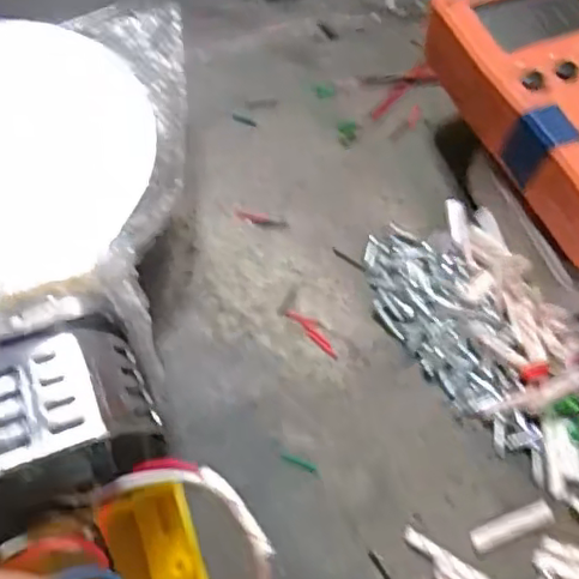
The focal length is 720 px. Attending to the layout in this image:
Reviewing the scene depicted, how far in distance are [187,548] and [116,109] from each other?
0.155m

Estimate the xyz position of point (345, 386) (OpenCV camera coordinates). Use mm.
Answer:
(20, 34, 260)

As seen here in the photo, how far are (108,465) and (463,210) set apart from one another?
173 millimetres

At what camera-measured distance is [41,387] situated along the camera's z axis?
0.207m

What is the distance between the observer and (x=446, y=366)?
0.262 m

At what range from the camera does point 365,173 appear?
1.013 feet

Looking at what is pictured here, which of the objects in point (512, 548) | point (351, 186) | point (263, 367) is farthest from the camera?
point (351, 186)

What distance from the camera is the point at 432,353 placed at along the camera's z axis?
0.265 metres

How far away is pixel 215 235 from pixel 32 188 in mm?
74

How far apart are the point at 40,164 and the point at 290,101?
4.80 inches

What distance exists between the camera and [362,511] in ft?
0.797

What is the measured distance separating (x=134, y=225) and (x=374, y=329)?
0.097m

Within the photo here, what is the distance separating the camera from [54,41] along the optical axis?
28.1cm

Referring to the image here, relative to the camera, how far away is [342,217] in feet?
0.971

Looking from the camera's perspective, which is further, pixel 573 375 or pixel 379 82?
pixel 379 82

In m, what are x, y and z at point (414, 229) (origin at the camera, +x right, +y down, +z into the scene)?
(0.052, -0.025, 0.295)

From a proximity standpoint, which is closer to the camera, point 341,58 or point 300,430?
point 300,430

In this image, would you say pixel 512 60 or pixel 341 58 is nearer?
pixel 512 60

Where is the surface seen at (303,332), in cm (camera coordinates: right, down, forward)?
(0.6, 1.6, 27.2)

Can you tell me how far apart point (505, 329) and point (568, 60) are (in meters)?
0.099

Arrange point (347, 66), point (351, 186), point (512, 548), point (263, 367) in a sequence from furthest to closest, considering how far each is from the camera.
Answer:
point (347, 66), point (351, 186), point (263, 367), point (512, 548)

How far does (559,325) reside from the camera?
0.263 m

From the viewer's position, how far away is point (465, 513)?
9.52 inches
